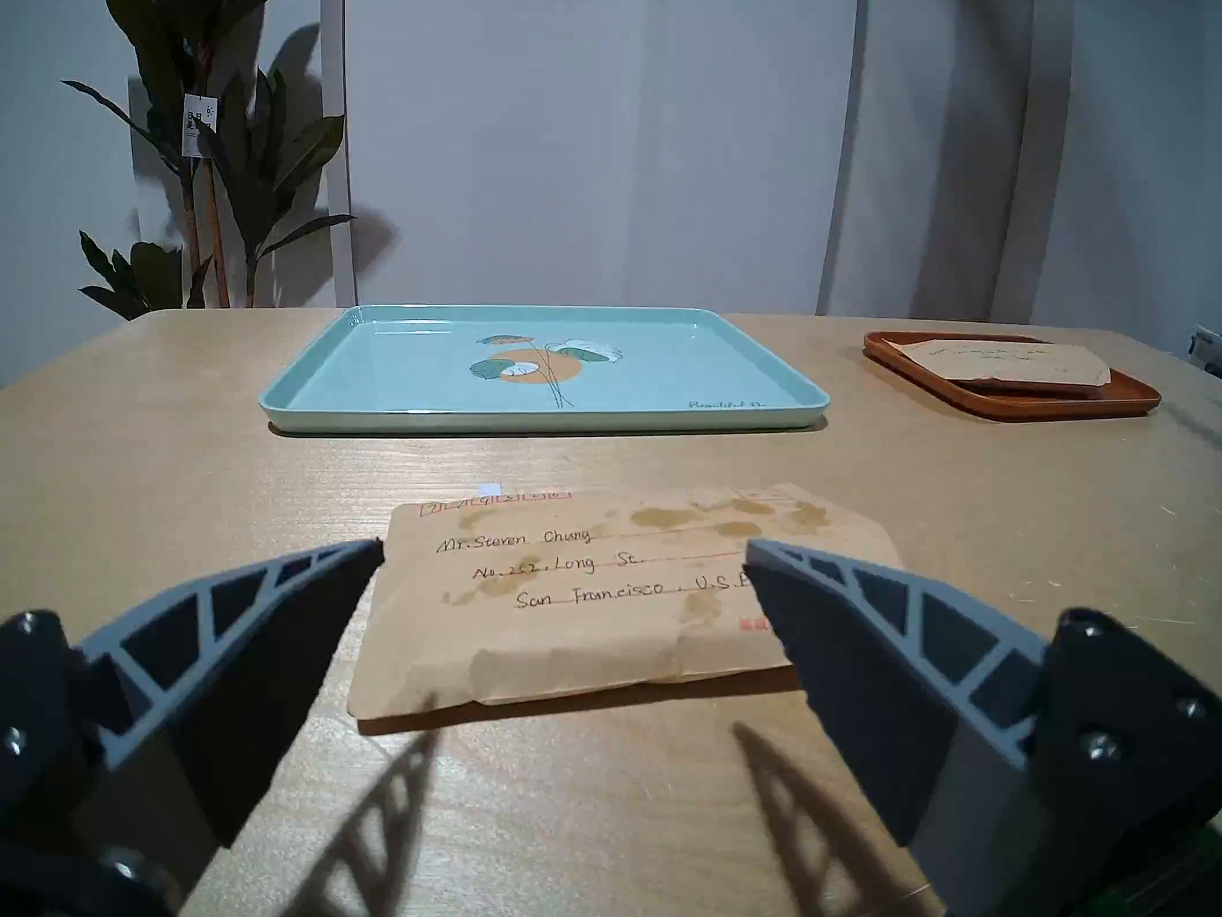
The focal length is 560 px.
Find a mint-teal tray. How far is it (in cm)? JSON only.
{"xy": [364, 372], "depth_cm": 39.0}
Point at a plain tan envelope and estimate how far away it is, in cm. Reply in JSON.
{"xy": [1006, 358], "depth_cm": 41.5}
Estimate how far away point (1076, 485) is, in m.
0.28
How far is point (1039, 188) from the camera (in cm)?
157.5
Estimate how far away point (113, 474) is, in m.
0.25
